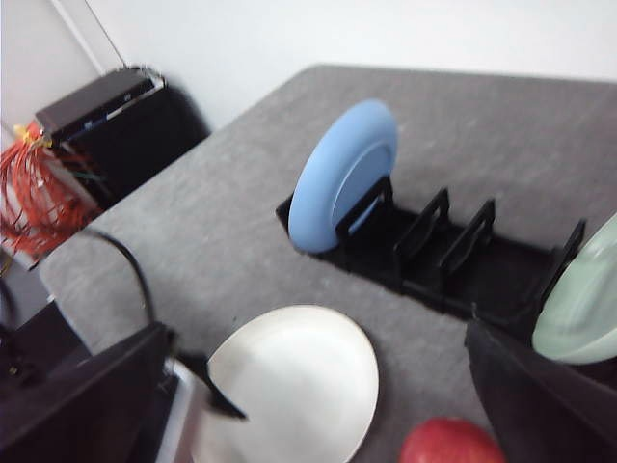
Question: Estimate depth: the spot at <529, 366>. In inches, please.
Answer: Approximately 3.7 inches.

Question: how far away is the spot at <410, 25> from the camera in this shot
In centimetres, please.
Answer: Approximately 84.2 centimetres.

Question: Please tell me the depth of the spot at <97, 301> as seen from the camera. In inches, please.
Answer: Approximately 26.7 inches.

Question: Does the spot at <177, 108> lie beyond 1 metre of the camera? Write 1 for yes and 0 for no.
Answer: 1

